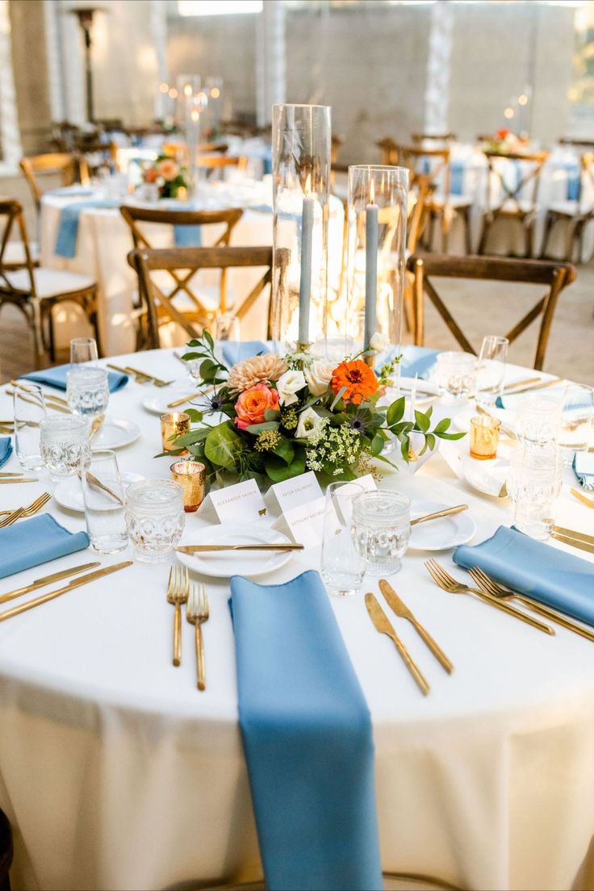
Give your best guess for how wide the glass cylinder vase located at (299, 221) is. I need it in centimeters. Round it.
8

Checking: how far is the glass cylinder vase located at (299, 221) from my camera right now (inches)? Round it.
78

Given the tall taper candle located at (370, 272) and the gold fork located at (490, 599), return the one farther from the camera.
tall taper candle

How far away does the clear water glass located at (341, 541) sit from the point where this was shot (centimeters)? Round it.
164

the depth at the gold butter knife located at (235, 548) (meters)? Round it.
1.69

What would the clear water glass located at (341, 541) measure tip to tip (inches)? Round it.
6

